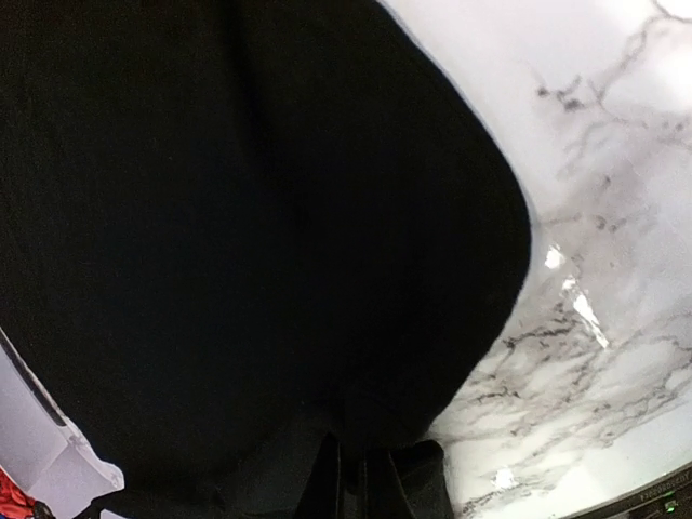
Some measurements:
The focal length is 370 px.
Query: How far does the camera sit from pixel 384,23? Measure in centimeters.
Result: 10.0 cm
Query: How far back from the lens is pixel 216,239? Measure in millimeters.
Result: 164 mm
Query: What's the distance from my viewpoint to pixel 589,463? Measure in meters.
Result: 0.142 m
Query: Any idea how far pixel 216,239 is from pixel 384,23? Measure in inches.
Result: 4.5 in
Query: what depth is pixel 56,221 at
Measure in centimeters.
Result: 22.6 cm
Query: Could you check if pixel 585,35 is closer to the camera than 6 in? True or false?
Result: true
